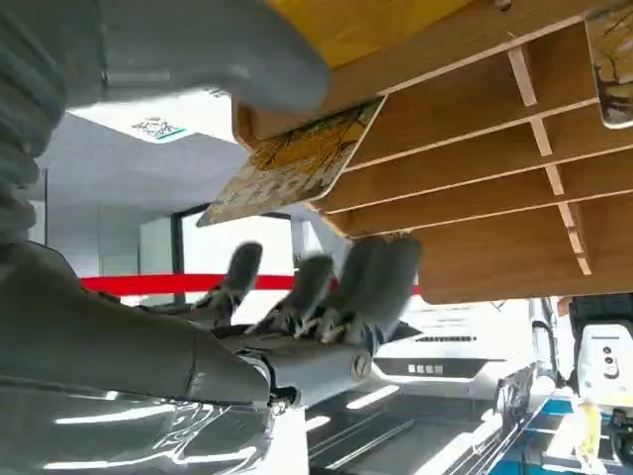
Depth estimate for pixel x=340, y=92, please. 6.1 in.
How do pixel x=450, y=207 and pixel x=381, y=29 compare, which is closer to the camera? Pixel x=381, y=29.
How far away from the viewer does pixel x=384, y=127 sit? 6.9 in.
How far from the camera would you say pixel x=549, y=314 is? 83.6 in.
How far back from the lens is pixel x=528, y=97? 5.4 in.
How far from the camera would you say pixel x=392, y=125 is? 6.8 in.
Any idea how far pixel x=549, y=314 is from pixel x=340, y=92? 91.8 in.
